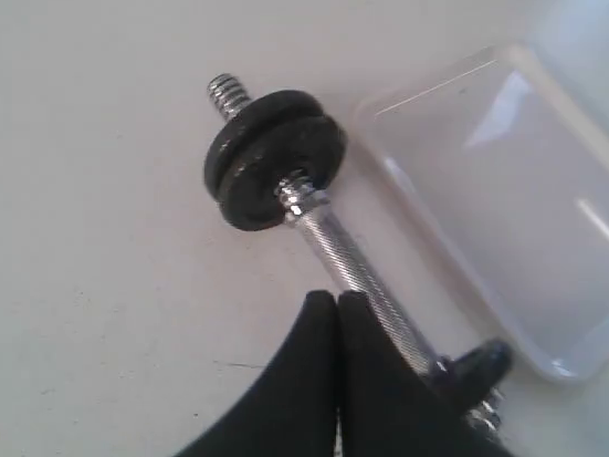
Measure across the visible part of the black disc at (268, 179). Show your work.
Real size ≈ 9.2 cm
Edge pixels: (224, 216), (337, 125)
Apparent size = √((337 - 224)² + (216 - 125)²) = 145 px
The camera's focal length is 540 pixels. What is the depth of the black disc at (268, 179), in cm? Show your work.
Distance = focal length · real size / apparent size = 540 · 9.2 / 145 = 34.3 cm
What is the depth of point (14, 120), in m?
0.39
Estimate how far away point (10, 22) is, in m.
0.42
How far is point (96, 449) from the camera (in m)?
0.30
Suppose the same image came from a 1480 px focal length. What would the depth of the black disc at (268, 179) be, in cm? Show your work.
Distance = focal length · real size / apparent size = 1480 · 9.2 / 145 = 93.9 cm
